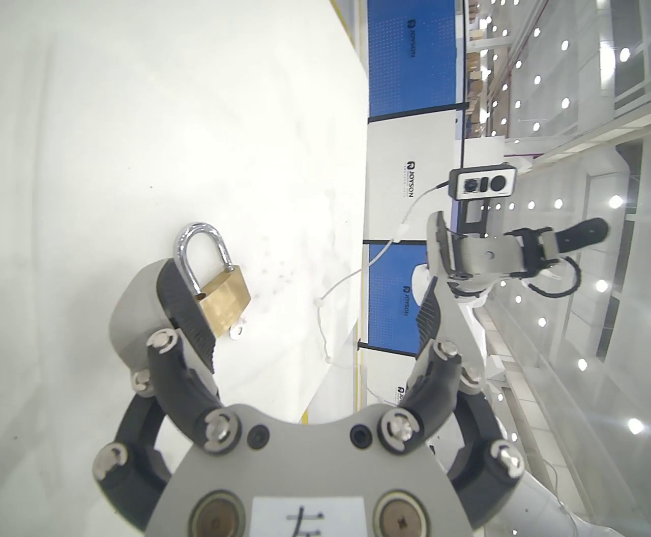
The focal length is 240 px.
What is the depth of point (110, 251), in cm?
11.2
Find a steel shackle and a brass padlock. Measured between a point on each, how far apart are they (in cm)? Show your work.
Steel shackle: at (195, 228), depth ≈ 15.1 cm
Brass padlock: at (225, 299), depth ≈ 17.1 cm
Offset in the image plane ≈ 4.8 cm
Depth offset = 17.1 − 15.1 = 2.0 cm
Distance = √(offset in the image plane² + depth offset²) = √(4.8² + 2.0²) = 5.2 cm
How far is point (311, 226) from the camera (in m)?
0.319
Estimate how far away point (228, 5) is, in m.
0.155
